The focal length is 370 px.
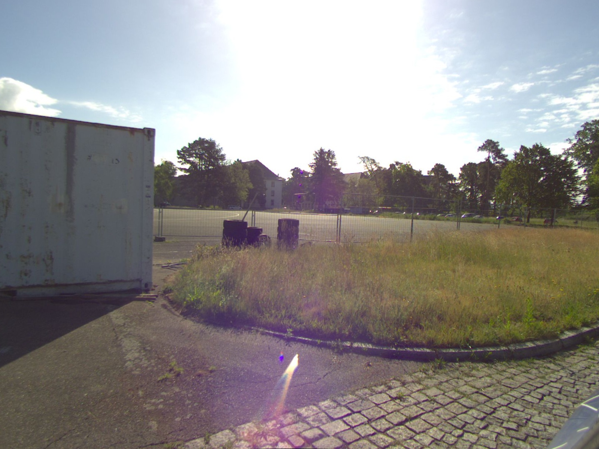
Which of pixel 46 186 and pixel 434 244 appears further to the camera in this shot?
pixel 434 244

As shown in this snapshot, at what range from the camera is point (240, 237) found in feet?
34.1

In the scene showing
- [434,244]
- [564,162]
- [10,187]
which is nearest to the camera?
[10,187]

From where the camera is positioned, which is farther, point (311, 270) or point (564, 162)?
point (564, 162)

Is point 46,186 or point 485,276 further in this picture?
point 485,276

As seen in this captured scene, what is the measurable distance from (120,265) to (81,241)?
0.68 meters

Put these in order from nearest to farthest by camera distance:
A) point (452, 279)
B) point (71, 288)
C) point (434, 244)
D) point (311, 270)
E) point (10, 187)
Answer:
point (10, 187), point (71, 288), point (452, 279), point (311, 270), point (434, 244)

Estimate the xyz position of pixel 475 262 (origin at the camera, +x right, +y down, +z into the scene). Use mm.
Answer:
(4379, 908, 9327)

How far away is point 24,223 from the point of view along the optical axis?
17.3ft

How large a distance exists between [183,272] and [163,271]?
1.20 metres

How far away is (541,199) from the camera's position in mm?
52086

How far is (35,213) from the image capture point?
5.36 metres

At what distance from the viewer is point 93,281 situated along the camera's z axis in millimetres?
5740

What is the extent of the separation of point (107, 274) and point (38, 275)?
906 mm

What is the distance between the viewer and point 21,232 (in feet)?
17.3

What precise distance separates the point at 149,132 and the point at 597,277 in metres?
8.78

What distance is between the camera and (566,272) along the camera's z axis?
25.4 feet

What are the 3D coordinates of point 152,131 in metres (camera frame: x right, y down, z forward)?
(-2.42, -1.47, 6.06)

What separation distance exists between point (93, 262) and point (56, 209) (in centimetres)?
92

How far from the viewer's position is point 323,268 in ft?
24.7

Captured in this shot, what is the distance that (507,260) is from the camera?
9.19 metres

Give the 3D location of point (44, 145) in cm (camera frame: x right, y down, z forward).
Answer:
(-370, -110, 532)

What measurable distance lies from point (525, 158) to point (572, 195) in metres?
9.23
